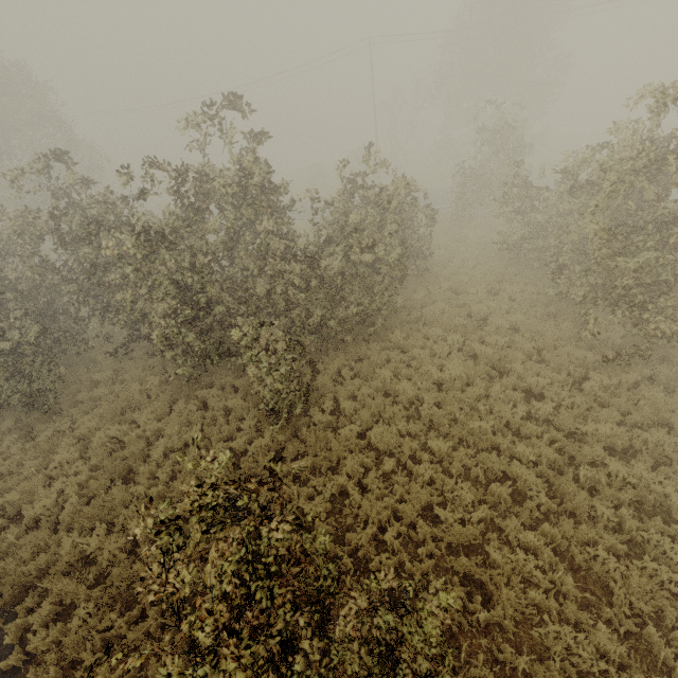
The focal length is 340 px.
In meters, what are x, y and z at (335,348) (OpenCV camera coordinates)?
(-0.14, 0.33, 12.39)

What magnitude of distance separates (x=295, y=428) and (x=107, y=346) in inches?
395

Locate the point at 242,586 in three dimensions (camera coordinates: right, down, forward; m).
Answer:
(-0.90, 2.29, 3.13)

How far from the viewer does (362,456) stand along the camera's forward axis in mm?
8070

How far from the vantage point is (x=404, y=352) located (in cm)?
1170

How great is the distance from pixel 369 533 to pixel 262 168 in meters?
9.28

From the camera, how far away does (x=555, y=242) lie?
12.8m

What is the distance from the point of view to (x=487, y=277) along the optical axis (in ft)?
47.4

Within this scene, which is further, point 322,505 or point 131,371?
point 131,371

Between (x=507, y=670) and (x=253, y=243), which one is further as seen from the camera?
(x=253, y=243)

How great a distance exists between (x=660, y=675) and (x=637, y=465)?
3.17 metres

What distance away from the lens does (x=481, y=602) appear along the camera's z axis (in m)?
5.71

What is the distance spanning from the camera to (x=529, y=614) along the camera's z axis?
5477 millimetres

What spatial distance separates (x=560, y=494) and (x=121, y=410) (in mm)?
12399

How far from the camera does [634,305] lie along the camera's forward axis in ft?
26.0

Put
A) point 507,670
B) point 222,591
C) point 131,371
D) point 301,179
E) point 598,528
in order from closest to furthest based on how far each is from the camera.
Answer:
point 222,591 → point 507,670 → point 598,528 → point 131,371 → point 301,179

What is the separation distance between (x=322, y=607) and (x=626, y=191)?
9.89 m

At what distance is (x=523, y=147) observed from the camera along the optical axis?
62.2 feet

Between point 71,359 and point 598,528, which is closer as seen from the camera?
point 598,528

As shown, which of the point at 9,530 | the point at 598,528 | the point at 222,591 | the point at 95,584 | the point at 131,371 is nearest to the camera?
the point at 222,591

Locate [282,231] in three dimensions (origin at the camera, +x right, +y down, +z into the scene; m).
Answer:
(-1.86, -3.53, 11.12)
